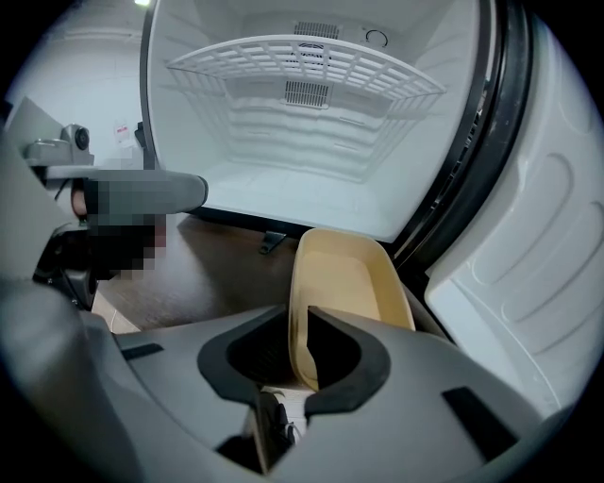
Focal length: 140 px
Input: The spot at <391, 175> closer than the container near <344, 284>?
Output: no
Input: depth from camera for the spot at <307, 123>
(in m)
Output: roughly 0.267m
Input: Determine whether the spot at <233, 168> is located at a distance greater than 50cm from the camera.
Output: no
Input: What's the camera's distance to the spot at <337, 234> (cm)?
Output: roughly 17.0cm
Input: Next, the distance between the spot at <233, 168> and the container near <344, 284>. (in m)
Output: roughly 0.320m
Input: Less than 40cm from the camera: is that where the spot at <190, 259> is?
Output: yes
